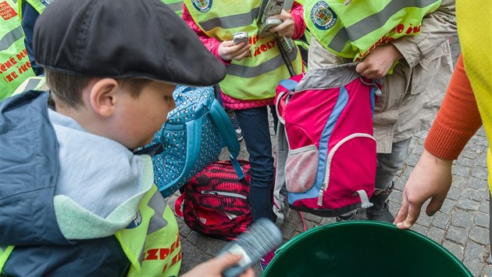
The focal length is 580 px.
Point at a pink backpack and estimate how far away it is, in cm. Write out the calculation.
Location: (325, 141)
Endpoints: (320, 214), (331, 67)
Size in pixels = sqrt((331 - 320)**2 + (214 - 67)**2) = 147 px
Physical size ~ 40.1 cm
Depth = focal length * physical size / size in pixels = 580 * 40.1 / 147 = 158.2 cm
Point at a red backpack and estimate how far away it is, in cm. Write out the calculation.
Location: (217, 201)
Endpoints: (197, 231), (243, 160)
Size in pixels = sqrt((243 - 197)**2 + (231 - 160)**2) = 85 px
Physical size ~ 29.7 cm
Depth = focal length * physical size / size in pixels = 580 * 29.7 / 85 = 202.7 cm
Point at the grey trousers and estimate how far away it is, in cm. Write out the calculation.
Location: (390, 164)
Endpoints: (376, 189), (407, 138)
Size in pixels = sqrt((407 - 376)**2 + (189 - 138)**2) = 60 px
Physical size ~ 18.2 cm
Depth = focal length * physical size / size in pixels = 580 * 18.2 / 60 = 175.9 cm
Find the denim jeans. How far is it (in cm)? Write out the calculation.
Location: (258, 157)
Endpoints: (255, 108), (263, 217)
Size in pixels = sqrt((263 - 255)**2 + (217 - 108)**2) = 109 px
Physical size ~ 35.6 cm
Depth = focal length * physical size / size in pixels = 580 * 35.6 / 109 = 189.4 cm
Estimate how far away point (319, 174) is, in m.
1.59
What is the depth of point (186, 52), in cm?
118.1
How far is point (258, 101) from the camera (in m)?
1.84
